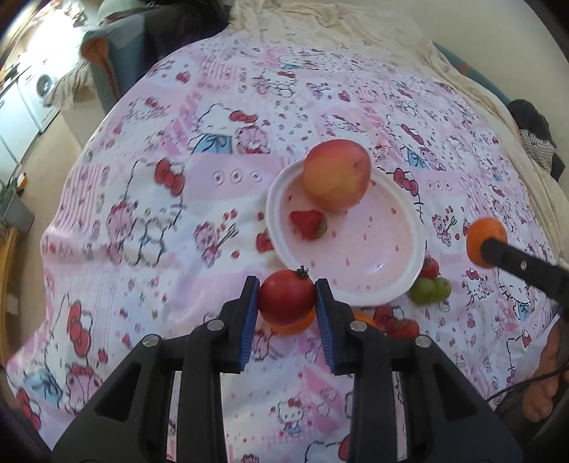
(1) From the camera, how far is the white plate located at (398, 285) (mm)? Reply in plain English.
Solution: Estimated at 207 mm.
(2) For the red tomato located at (286, 297) and the large apple located at (336, 175), which is farther from the camera? Reply in plain English.
Solution: That's the large apple.
(3) How broad is the strawberry located at (307, 224) (mm)? Reply in plain English.
Solution: Probably around 37 mm.
(4) Depth estimate for the pink Hello Kitty cloth located at (177, 213), please. In mm, please. Reply in plain English.
Solution: That's 220 mm.
